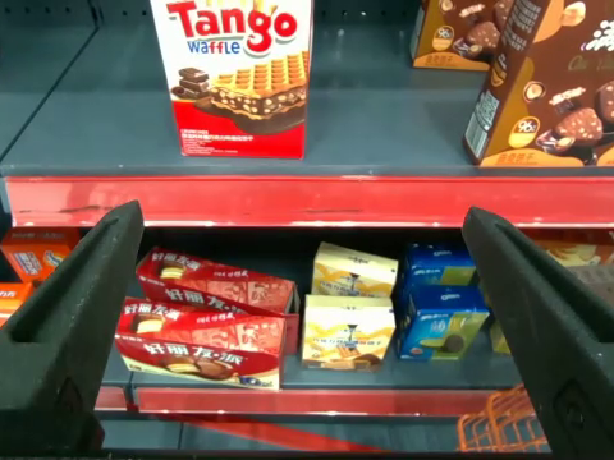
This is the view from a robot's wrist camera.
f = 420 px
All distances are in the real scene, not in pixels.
Determine the distance from the spot at (299, 367) to the spot at (470, 357). Answer in a sentence.

From the spot at (299, 367) to the spot at (470, 357) it is 11.2 inches.

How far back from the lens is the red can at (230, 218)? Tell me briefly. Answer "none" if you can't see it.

none

how far between the white-and-red box at (232, 70) and the spot at (238, 83)
Answer in a sentence. Answer "none" if you can't see it.

Going straight from the white-and-red box at (232, 70) to the spot at (238, 83) covers 0.4 inches.

